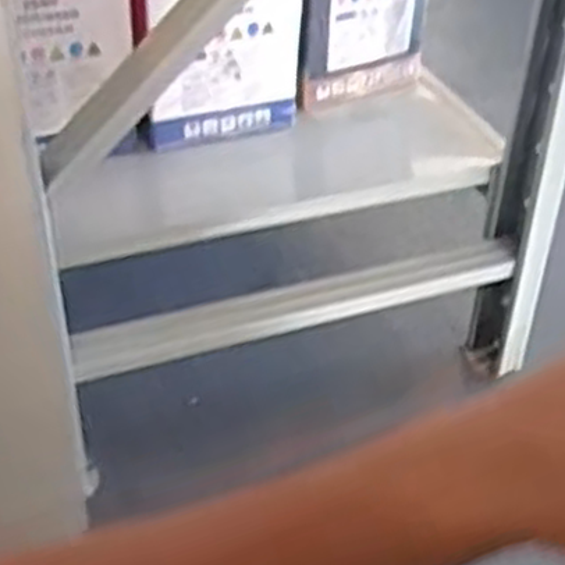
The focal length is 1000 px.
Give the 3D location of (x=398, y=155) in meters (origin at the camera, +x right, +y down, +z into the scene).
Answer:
(0.146, -0.159, 1.261)

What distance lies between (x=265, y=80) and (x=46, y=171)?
352mm

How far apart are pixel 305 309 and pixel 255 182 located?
0.221 m

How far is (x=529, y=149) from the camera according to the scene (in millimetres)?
1127

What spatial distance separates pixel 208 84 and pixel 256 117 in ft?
0.274

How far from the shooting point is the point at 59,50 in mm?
1047

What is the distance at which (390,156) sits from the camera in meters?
1.252

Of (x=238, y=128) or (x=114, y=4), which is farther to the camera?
(x=238, y=128)

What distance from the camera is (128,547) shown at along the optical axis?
30.6 centimetres

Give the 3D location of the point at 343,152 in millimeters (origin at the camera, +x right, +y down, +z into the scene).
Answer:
(75, -160, 1245)

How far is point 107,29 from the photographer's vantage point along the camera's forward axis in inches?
41.41

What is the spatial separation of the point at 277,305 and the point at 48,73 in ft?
1.101

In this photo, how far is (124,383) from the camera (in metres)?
1.037

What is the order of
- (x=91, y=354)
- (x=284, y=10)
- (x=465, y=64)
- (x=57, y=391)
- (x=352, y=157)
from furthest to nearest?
(x=465, y=64)
(x=352, y=157)
(x=284, y=10)
(x=91, y=354)
(x=57, y=391)

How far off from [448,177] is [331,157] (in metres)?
0.161

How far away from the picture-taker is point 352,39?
1239 millimetres

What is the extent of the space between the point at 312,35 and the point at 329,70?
5.9cm

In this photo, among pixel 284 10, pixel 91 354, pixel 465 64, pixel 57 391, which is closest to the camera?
pixel 57 391

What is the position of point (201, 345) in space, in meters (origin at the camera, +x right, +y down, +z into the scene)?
(-0.085, 0.067, 1.054)

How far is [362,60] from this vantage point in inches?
49.57

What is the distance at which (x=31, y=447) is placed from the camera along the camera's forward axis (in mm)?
679

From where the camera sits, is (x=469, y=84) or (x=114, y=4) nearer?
(x=114, y=4)

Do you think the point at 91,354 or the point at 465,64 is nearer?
the point at 91,354
